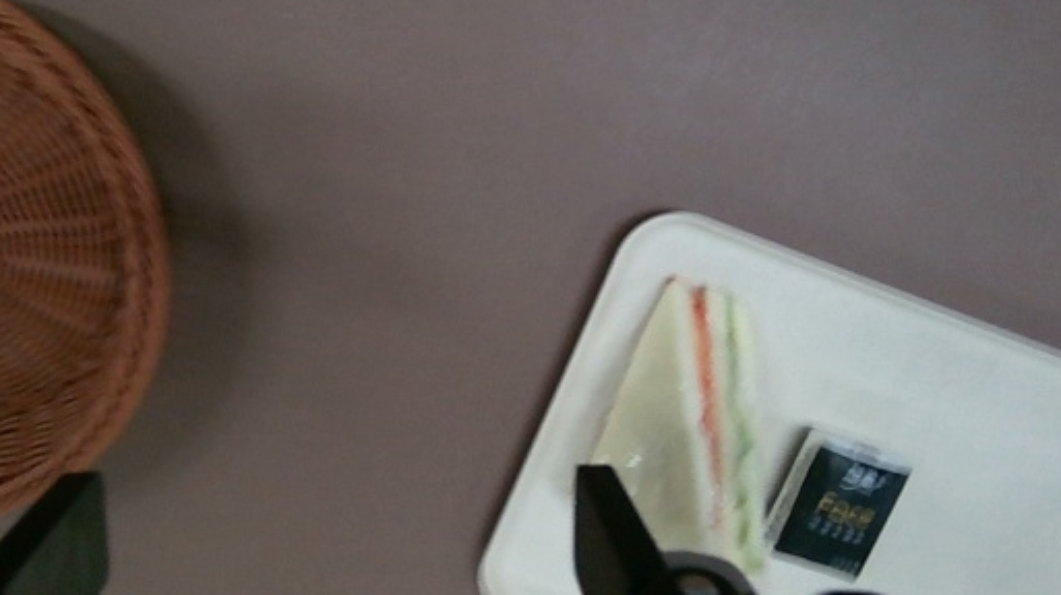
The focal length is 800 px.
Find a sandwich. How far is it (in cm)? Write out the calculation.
Position in the image: (691, 395)
Edges: (603, 431), (756, 426)
Size in pixels = sqrt((756 - 603)**2 + (431 - 426)**2) = 153 px
Real size ~ 8.8 cm
Distance = focal length * real size / size in pixels = 800 * 8.8 / 153 = 46.0 cm
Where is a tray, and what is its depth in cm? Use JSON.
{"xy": [981, 364], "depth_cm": 44.9}
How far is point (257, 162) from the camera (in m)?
0.43
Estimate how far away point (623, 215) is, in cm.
43.6
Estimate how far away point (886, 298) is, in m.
0.44
